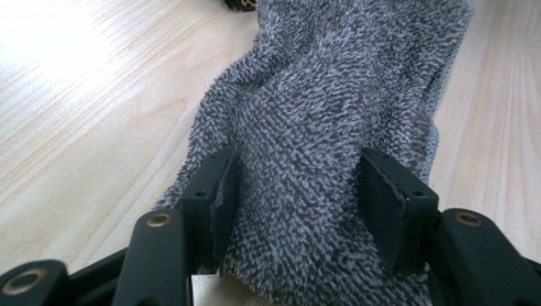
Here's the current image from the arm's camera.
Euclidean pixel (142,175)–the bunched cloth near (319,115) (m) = 0.081
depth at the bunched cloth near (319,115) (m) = 0.093
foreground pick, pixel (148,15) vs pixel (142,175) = pixel (142,175)
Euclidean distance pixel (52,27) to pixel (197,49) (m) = 0.088
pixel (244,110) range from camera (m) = 0.100
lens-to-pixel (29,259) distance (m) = 0.103
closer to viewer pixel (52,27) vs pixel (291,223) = pixel (291,223)
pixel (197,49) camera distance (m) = 0.160
